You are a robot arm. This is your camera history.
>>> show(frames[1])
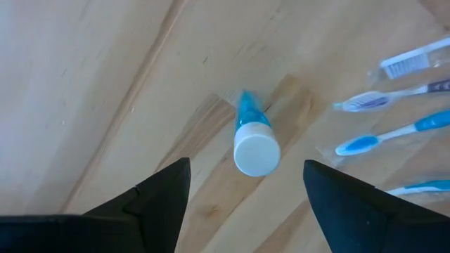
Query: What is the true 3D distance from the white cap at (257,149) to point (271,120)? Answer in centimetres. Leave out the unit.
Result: 10.0
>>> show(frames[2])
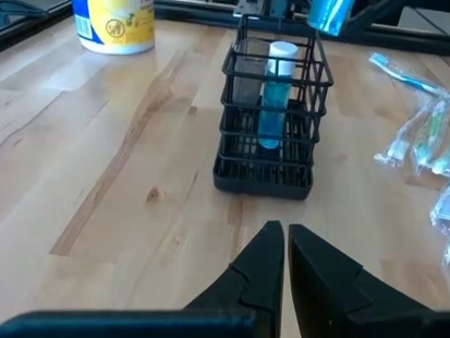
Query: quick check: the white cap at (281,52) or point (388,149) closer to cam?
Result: white cap at (281,52)
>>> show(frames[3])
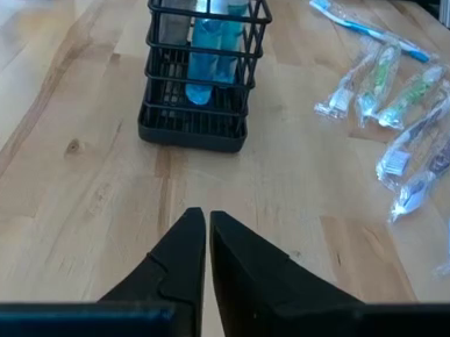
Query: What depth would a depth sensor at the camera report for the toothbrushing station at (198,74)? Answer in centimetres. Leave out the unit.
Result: 29.1
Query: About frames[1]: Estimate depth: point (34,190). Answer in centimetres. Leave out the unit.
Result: 22.8
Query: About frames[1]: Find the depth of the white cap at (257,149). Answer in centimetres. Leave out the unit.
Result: 10.7
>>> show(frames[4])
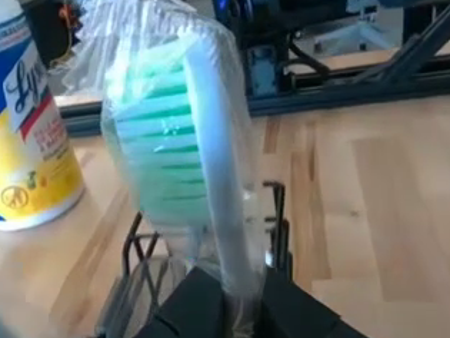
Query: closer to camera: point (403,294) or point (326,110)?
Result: point (403,294)
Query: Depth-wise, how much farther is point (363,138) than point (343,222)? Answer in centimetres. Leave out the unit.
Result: 11.7
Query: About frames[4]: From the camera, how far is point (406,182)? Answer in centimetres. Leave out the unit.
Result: 40.2
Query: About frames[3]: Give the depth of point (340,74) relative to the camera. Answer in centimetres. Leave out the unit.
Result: 42.5
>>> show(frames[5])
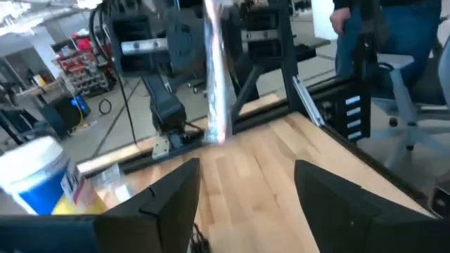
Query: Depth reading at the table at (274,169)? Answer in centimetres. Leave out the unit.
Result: 50.5
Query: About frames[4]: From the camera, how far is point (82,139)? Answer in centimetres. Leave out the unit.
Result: 61.2
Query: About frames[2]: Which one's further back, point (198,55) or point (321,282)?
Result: point (198,55)
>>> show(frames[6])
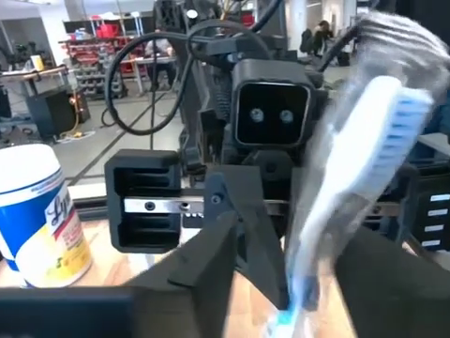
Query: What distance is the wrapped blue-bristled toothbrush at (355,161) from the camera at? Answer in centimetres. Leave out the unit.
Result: 7.3
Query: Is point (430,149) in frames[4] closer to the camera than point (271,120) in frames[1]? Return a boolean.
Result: false
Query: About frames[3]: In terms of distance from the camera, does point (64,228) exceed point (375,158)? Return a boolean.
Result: false
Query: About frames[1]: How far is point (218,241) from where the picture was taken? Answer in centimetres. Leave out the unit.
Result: 23.8
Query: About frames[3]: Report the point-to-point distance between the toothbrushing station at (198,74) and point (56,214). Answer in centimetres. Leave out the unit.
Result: 14.8
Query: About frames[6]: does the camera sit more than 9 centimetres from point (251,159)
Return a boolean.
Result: true
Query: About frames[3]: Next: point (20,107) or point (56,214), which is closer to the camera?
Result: point (56,214)
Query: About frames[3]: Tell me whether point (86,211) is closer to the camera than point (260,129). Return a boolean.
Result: true
